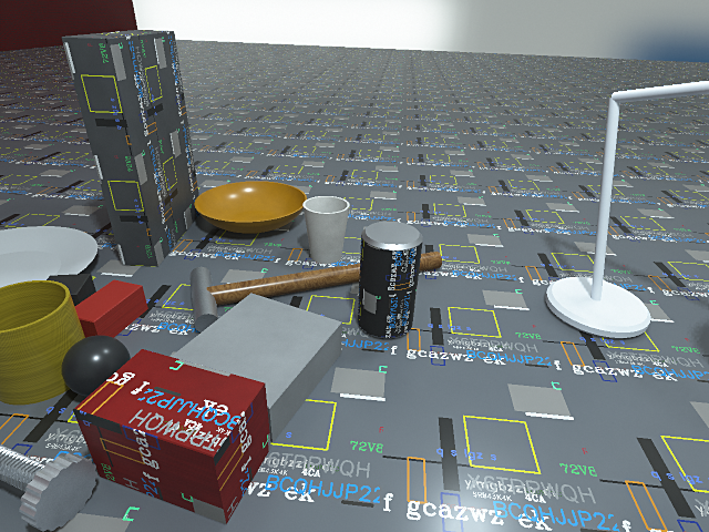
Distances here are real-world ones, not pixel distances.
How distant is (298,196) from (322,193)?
11.8cm

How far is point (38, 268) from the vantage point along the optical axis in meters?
0.611

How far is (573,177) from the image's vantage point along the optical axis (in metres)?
1.048

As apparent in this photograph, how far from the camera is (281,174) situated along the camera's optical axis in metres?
1.000

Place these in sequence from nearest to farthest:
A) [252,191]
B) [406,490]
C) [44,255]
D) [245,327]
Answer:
1. [406,490]
2. [245,327]
3. [44,255]
4. [252,191]

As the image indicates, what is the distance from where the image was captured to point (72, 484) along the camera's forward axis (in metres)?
0.316

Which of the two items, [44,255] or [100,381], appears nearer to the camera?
[100,381]

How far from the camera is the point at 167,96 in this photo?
2.115 feet

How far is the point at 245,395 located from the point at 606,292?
1.592 feet

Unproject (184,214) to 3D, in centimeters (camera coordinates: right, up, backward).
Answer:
(-27.7, 8.4, -72.3)

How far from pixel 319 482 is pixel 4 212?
2.526 ft

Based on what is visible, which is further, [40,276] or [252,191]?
[252,191]

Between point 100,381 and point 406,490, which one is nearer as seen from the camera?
point 406,490

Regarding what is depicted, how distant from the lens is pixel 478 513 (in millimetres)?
336

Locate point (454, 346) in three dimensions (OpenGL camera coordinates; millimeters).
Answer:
(114, -91, -504)

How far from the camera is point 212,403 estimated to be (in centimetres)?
32.1

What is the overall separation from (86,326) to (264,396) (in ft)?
0.822

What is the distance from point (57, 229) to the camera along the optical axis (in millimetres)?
682

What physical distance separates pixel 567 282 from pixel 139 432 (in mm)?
535

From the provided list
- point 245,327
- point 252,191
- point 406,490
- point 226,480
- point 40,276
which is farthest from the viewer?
point 252,191

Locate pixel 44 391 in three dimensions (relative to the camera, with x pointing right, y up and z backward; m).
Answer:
(-0.288, -0.117, -0.413)

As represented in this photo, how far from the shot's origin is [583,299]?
56.3 centimetres

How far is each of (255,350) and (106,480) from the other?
15.2cm
